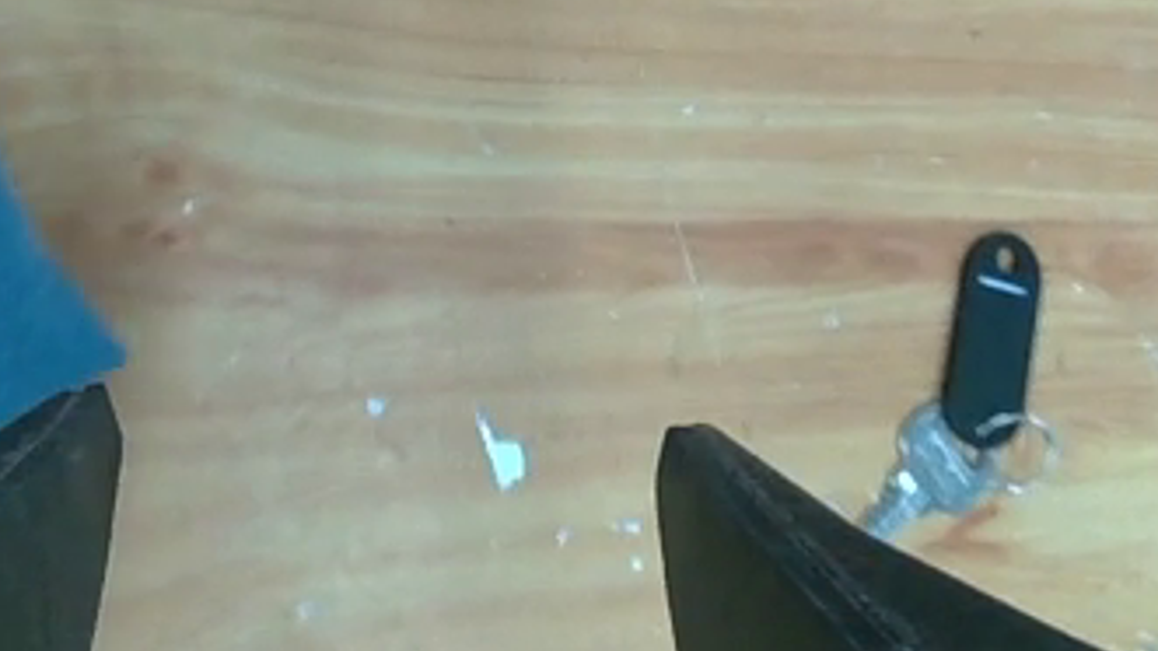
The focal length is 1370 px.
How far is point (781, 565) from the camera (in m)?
0.10
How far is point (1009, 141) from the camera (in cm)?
30.8
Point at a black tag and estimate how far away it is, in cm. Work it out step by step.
Pixel: (998, 302)
Endpoints: (978, 446), (1004, 231)
Size in the image = √((1004 − 978)² + (446 − 231)²) = 217 px
True size ≈ 4.9 cm
Depth = focal length × true size ÷ size in the image = 1370 × 4.9 ÷ 217 = 30.9 cm
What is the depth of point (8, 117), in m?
0.24
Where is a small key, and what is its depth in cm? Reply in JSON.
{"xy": [942, 477], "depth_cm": 30.1}
